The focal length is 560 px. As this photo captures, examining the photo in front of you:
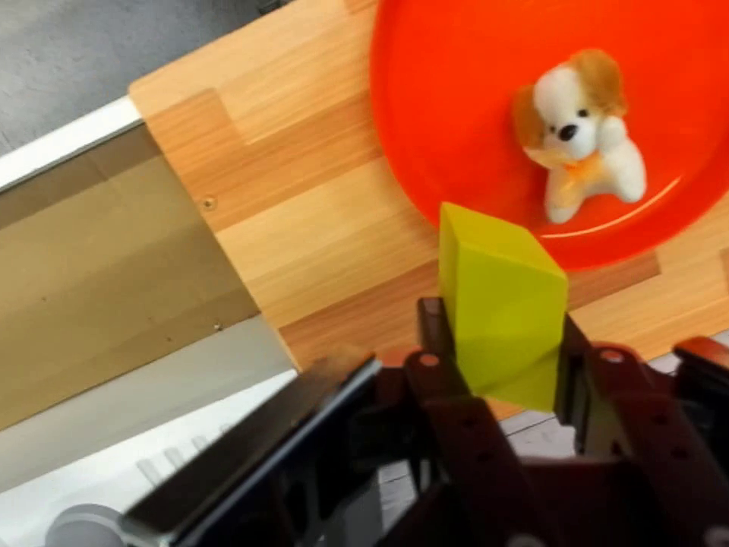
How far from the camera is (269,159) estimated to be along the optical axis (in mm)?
265

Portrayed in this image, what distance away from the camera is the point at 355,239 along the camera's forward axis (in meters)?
0.28

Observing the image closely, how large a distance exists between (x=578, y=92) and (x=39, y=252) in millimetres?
336

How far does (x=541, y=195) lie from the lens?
268 millimetres

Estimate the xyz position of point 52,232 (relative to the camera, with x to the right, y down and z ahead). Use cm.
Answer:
(-19.6, -2.6, 36.6)

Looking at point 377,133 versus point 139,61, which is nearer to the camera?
point 377,133

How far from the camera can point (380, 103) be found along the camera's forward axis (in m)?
0.24

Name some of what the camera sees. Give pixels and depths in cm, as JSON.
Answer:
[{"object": "single plush dog", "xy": [583, 143], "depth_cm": 22.0}]

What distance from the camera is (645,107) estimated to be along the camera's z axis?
25.6 centimetres

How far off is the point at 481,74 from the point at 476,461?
206 mm

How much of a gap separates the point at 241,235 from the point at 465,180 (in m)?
0.11

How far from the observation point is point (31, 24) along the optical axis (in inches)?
30.93

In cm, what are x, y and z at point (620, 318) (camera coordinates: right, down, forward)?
(14.0, 2.5, 29.6)

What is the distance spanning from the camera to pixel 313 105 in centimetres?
25.6

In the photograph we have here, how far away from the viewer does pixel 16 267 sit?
14.82 inches

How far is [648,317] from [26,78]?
2.851 feet

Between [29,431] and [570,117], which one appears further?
[29,431]

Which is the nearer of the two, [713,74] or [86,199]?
[713,74]
